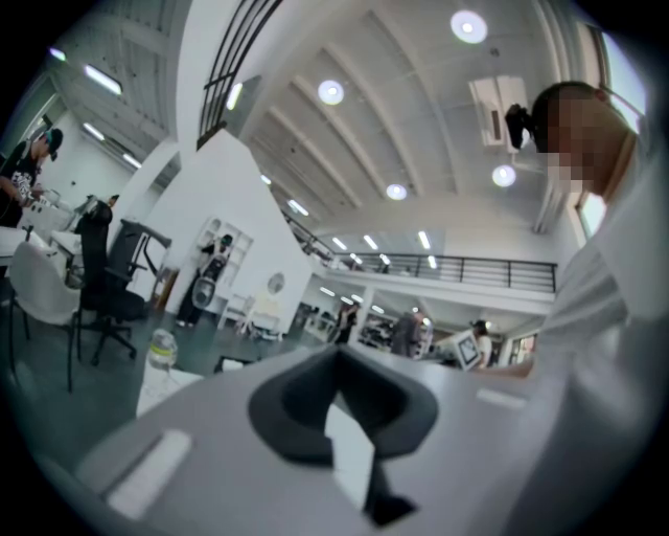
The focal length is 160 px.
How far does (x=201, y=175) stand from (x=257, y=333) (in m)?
3.271

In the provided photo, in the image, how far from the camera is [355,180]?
582.3 centimetres

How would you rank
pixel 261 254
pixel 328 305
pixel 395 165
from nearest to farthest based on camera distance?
pixel 261 254 < pixel 395 165 < pixel 328 305

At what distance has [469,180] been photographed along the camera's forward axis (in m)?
3.565

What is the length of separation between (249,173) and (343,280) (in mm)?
4423

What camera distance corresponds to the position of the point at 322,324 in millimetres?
9077

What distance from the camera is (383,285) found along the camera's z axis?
15.302 feet

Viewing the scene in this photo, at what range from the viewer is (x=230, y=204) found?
8.637 ft

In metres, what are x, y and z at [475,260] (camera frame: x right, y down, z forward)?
(3.625, -0.192, 3.314)

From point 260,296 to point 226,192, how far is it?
2285 mm

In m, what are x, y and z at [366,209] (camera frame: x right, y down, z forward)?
(1.362, -2.583, 6.740)

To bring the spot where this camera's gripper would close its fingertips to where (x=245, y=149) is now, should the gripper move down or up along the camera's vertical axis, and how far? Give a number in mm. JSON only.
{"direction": "up", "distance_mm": 2639}

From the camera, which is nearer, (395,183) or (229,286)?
(229,286)

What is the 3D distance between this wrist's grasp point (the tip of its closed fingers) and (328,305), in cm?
938.9

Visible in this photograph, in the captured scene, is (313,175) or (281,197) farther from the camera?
(281,197)

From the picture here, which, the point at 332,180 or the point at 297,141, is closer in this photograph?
the point at 297,141

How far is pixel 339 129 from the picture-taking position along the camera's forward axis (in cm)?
386.5

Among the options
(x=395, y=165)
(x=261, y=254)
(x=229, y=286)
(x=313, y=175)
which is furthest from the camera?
(x=313, y=175)

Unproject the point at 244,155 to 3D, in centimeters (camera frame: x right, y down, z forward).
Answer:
(-197.9, -241.8, 268.3)

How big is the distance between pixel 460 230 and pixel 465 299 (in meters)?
2.093

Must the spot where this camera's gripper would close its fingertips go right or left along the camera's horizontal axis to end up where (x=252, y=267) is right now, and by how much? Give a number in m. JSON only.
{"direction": "left", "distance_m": 1.750}

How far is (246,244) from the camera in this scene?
2939 millimetres

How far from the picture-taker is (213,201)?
7.868 ft

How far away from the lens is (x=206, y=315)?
249.3 cm

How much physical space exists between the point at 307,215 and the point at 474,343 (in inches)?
347.15

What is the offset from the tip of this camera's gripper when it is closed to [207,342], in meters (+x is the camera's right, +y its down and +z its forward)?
(-1.776, 0.986, 1.578)

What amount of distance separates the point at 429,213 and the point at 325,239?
231.25 inches
